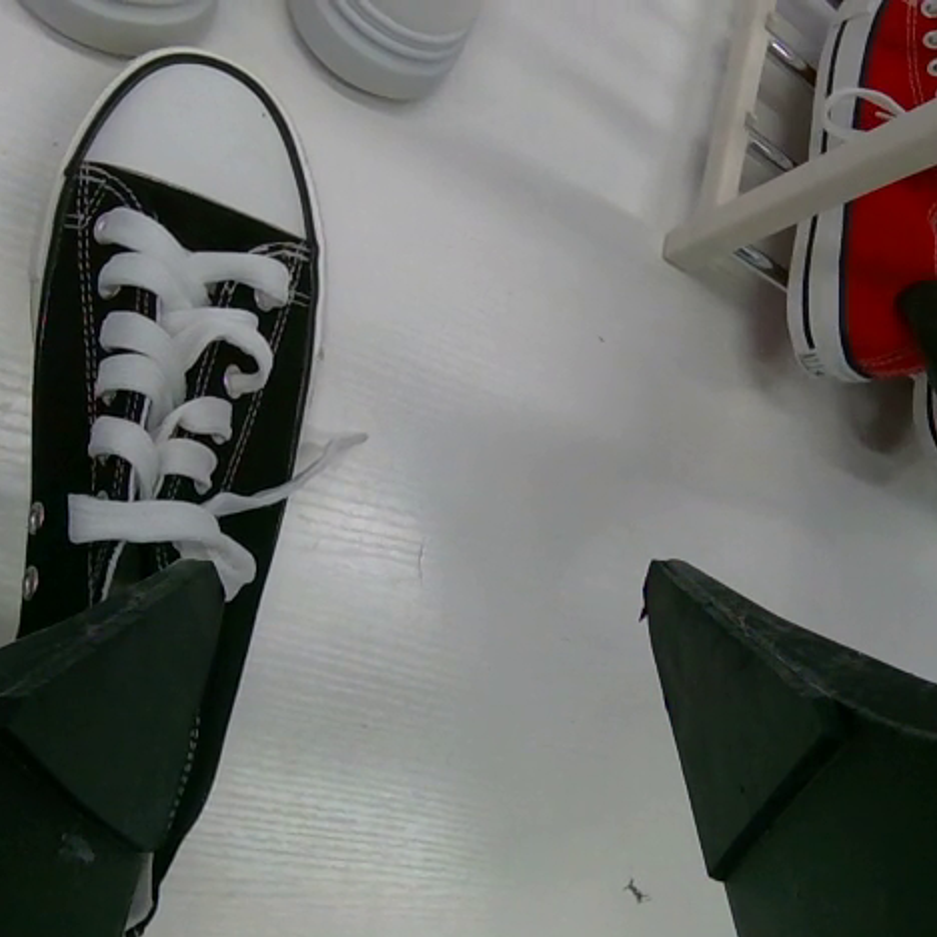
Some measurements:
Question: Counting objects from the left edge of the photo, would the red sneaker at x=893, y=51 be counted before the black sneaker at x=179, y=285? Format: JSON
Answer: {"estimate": "no"}

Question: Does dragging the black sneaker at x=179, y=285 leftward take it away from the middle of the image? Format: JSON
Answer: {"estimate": "yes"}

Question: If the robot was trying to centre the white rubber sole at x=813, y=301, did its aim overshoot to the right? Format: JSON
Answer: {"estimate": "no"}

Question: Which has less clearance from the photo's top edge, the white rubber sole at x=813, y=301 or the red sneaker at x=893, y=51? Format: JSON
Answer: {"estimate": "the red sneaker"}

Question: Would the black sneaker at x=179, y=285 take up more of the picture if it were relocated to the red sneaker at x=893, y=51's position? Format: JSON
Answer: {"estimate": "no"}

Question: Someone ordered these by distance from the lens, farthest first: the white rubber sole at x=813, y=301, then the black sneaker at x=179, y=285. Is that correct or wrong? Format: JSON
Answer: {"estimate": "correct"}

